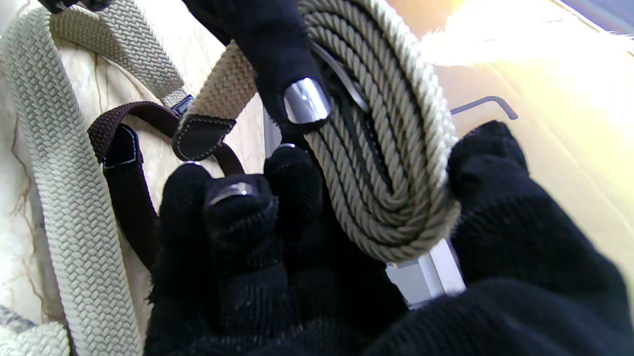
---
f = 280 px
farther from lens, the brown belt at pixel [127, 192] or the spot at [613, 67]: spot at [613, 67]
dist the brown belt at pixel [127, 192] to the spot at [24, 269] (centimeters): 8.2
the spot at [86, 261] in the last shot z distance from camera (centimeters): 16.0
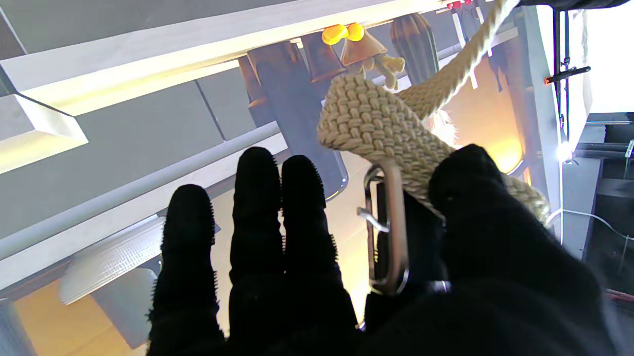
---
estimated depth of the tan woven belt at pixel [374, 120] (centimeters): 9.5
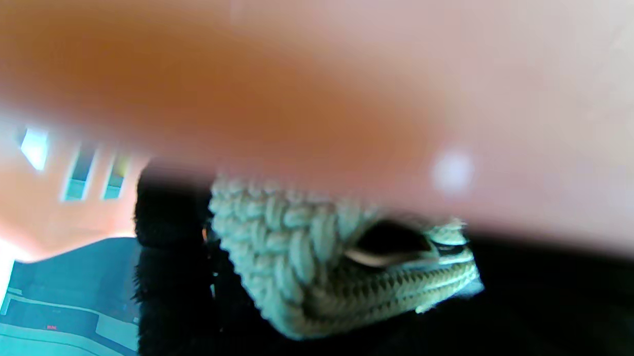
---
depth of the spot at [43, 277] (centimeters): 48.0
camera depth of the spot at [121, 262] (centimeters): 47.4
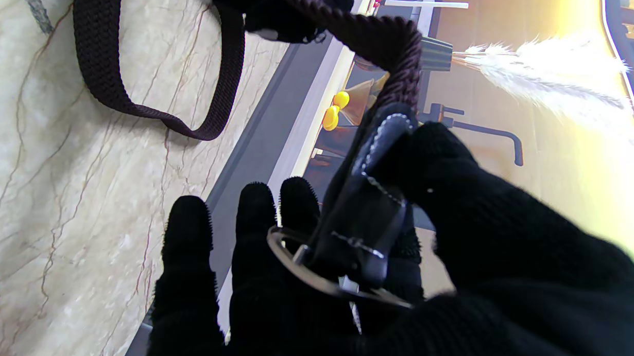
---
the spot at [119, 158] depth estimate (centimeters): 25.8
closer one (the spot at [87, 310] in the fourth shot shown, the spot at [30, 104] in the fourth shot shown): spot at [30, 104] in the fourth shot shown
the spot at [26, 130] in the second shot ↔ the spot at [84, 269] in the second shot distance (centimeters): 15.6
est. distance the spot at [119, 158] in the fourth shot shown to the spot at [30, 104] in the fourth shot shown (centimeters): 8.9
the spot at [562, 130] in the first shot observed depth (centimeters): 39.7
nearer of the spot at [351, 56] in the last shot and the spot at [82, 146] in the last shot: spot at [82, 146] in the last shot
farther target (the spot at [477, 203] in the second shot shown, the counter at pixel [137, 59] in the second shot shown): counter at pixel [137, 59] in the second shot shown
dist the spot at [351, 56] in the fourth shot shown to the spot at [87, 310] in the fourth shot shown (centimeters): 58.3
